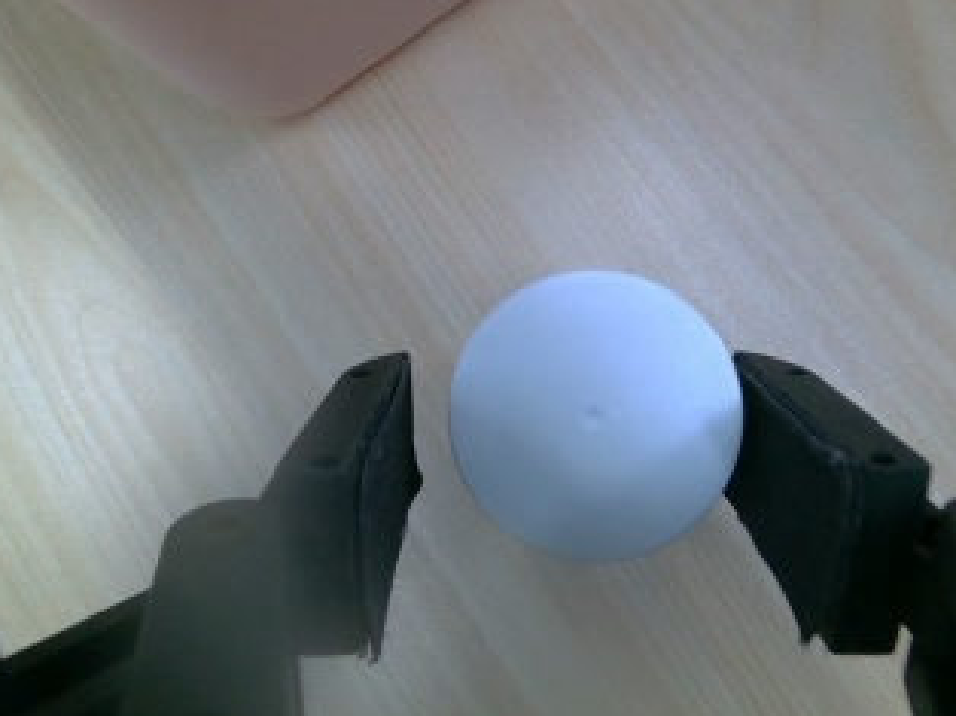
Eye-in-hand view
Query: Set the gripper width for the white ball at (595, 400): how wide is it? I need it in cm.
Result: The width of the white ball at (595, 400) is 3.7 centimeters.
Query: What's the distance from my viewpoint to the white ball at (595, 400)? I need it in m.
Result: The white ball at (595, 400) appears at a camera distance of 0.083 meters.
